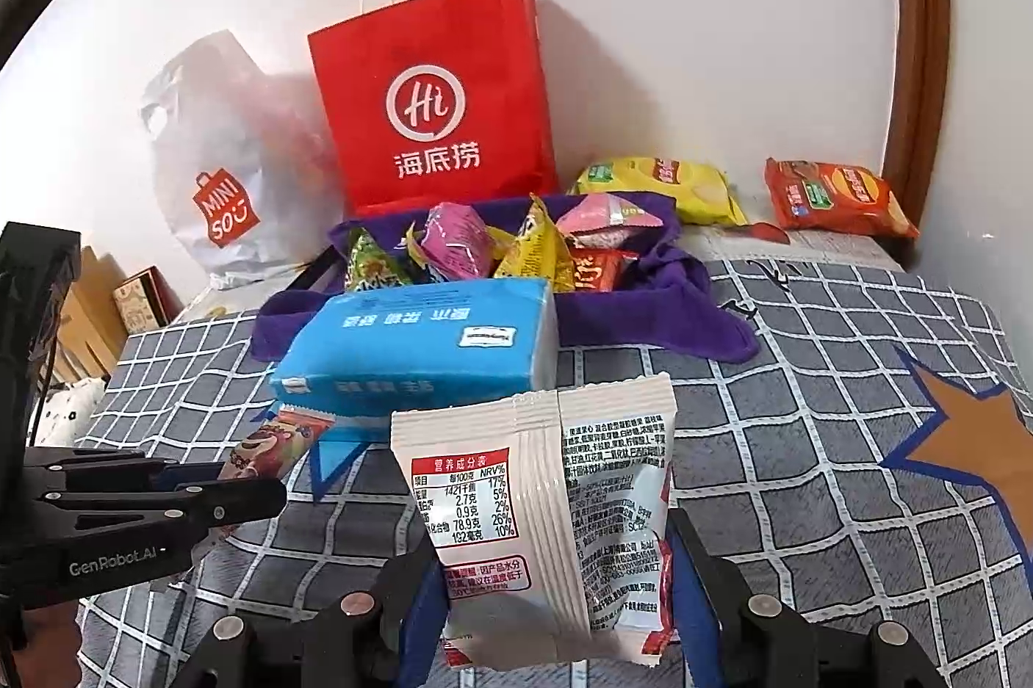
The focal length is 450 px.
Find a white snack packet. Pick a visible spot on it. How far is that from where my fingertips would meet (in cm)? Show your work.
Where the fingertips would meet: pixel (566, 526), depth: about 12.9 cm
White snack packet: pixel (544, 527), depth: about 9.3 cm
Forward = object depth - fingertip depth = 9.3 - 12.9 = -3.6 cm
Right of the fingertips: about -0.5 cm
Down from the fingertips: about -1.0 cm
Total distance = sqrt(forward^2 + right^2 + down^2) = sqrt((-3.6)^2 + (-0.5)^2 + (-1.0)^2) = 3.8 cm
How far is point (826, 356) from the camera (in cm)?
27.0
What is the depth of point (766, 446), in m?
0.221
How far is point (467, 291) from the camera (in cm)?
24.8
